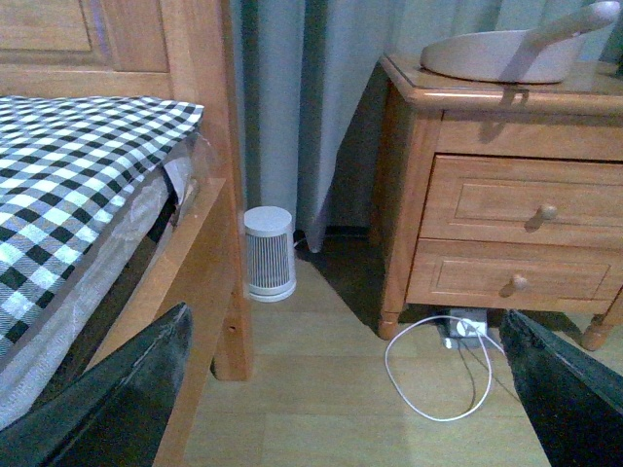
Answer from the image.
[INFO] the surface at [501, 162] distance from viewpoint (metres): 0.57
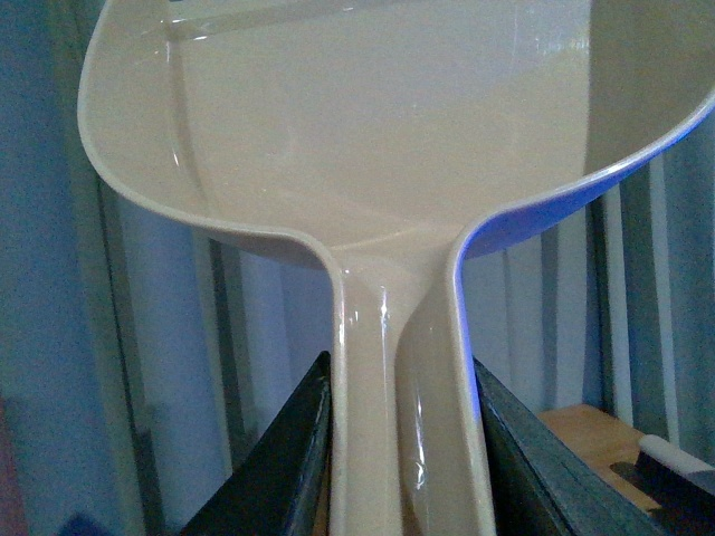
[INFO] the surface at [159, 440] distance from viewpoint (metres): 0.62
